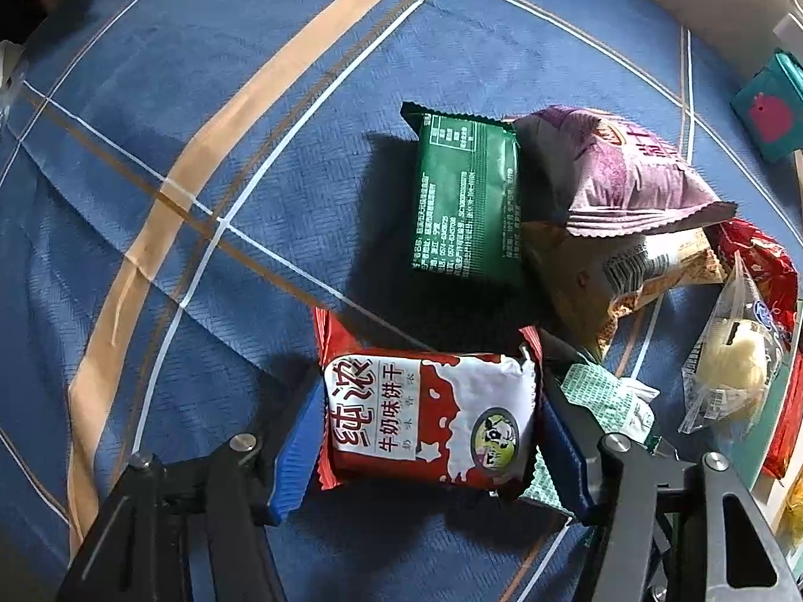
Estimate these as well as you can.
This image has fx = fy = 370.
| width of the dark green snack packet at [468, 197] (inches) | 1.5 |
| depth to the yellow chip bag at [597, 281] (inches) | 4.9 |
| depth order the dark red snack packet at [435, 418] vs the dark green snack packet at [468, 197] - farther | dark green snack packet |
